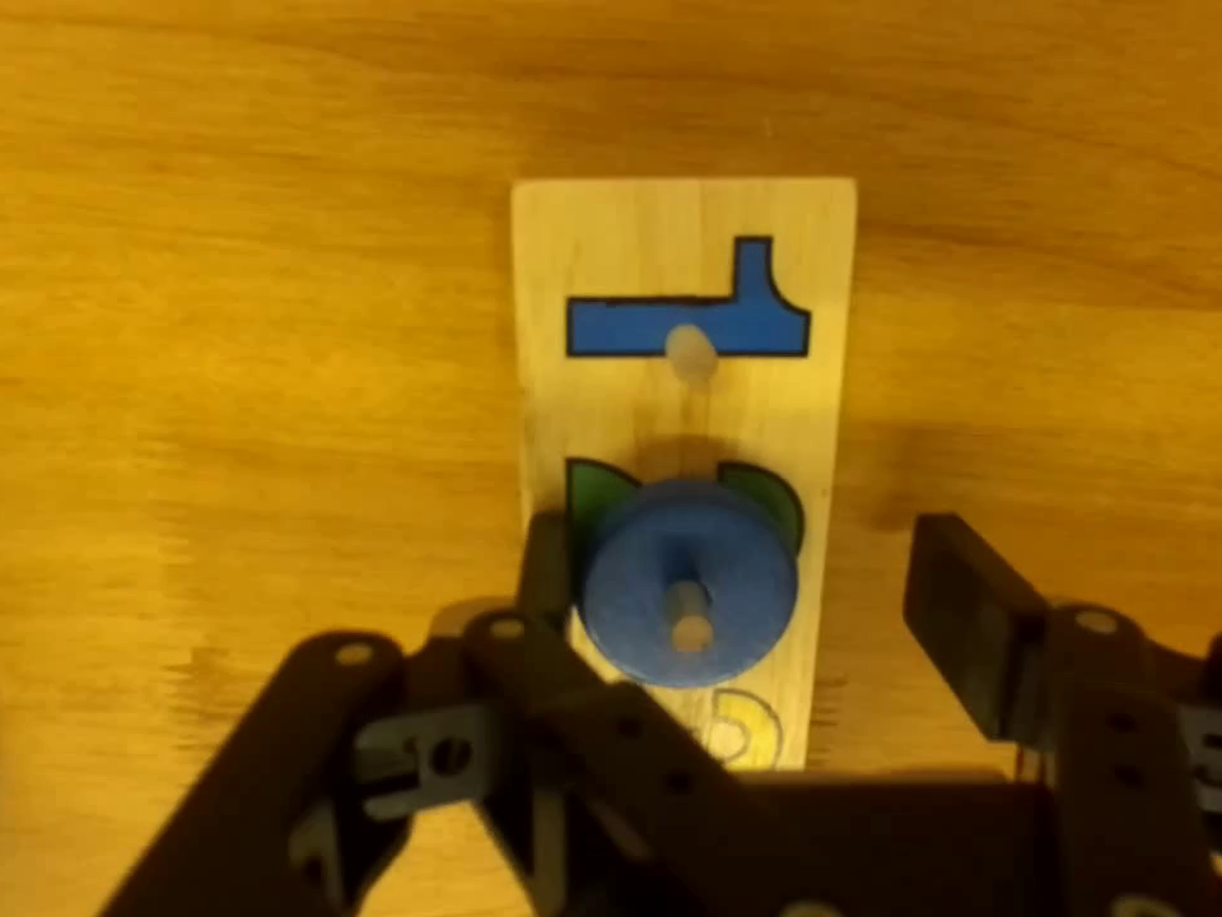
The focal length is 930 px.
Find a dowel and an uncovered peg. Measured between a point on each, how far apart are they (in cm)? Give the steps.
Dowel: pixel (691, 624), depth: about 15.1 cm
Uncovered peg: pixel (691, 350), depth: about 16.3 cm
Difference in the image plane: about 4.6 cm
Depth difference = 16.3 - 15.1 = 1.2 cm
Total distance = sqrt(difference in the image plane^2 + depth difference^2) = sqrt(4.6^2 + 1.2^2) = 4.8 cm
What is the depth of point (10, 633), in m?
0.18
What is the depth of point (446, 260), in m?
0.16
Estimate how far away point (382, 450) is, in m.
0.17
